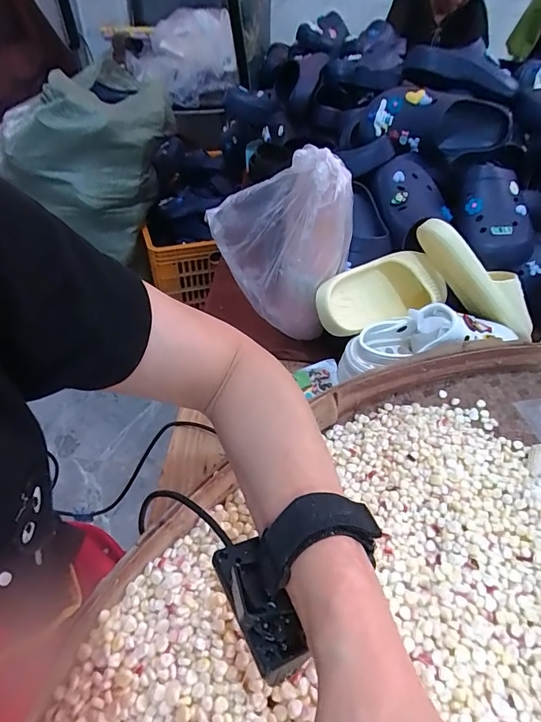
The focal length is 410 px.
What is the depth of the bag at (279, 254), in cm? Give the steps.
Endpoints: (228, 197), (321, 334)
Physical size ≈ 22.5 cm
Size in pixels = √((321 − 228)² + (334 − 197)²) = 166 px
Distance = focal length × physical size / size in pixels = 410 × 22.5 / 166 = 55.6 cm
